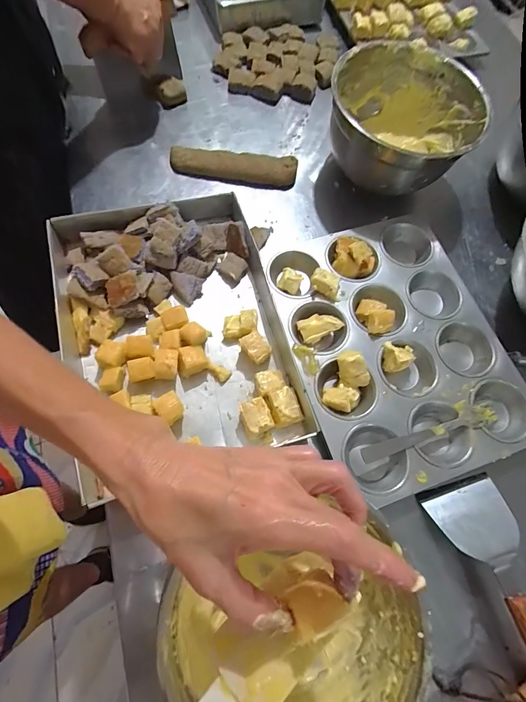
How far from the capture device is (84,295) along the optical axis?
415 mm

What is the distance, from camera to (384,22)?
632 mm

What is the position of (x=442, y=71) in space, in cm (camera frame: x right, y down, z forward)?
(25.5, -39.8, 50.4)

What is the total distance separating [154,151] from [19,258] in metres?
0.27

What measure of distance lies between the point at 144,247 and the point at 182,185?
145 millimetres

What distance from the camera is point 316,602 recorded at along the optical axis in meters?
0.19

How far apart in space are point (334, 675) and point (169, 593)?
17.0 cm

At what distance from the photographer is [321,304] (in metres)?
0.45

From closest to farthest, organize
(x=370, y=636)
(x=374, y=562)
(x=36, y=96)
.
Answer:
(x=374, y=562) → (x=370, y=636) → (x=36, y=96)

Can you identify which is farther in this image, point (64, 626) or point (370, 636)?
point (64, 626)

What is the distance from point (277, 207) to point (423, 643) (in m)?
0.51

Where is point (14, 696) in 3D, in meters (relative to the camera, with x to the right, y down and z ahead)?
(-0.598, 0.832, 0.854)

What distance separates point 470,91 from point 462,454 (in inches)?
18.96

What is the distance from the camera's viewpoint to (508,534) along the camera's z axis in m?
0.36

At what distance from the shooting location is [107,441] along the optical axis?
19.5 centimetres

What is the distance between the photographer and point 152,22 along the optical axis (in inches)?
18.20

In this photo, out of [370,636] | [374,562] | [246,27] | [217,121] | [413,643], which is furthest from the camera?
[246,27]

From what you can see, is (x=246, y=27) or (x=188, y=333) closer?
(x=188, y=333)

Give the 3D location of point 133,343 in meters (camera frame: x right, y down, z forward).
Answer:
(-0.149, -0.008, 0.406)

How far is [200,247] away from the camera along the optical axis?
455 mm

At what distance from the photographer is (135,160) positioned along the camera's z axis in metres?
0.53

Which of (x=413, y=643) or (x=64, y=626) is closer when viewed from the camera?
(x=413, y=643)

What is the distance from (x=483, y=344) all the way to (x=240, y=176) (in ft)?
1.33
